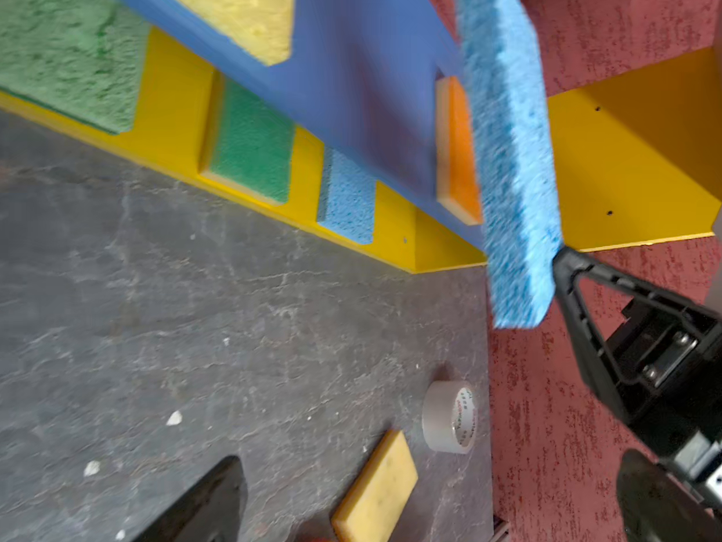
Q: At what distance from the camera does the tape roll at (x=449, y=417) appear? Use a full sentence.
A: The camera sees the tape roll at (x=449, y=417) at a depth of 52.8 cm.
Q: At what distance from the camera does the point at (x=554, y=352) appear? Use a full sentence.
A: The camera sees the point at (x=554, y=352) at a depth of 74.0 cm.
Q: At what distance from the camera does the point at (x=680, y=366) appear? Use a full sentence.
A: The camera sees the point at (x=680, y=366) at a depth of 16.1 cm.
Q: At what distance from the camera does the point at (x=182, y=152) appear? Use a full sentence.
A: The camera sees the point at (x=182, y=152) at a depth of 31.1 cm.
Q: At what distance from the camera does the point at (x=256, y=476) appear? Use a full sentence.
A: The camera sees the point at (x=256, y=476) at a depth of 34.8 cm.
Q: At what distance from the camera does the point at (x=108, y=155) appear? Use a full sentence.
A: The camera sees the point at (x=108, y=155) at a depth of 28.8 cm.
